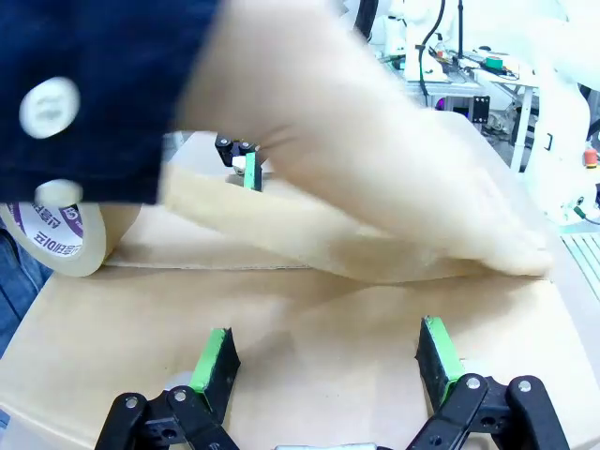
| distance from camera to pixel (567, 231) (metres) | 0.52 |
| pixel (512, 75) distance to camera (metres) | 1.34 |
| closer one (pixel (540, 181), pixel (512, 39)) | pixel (540, 181) |
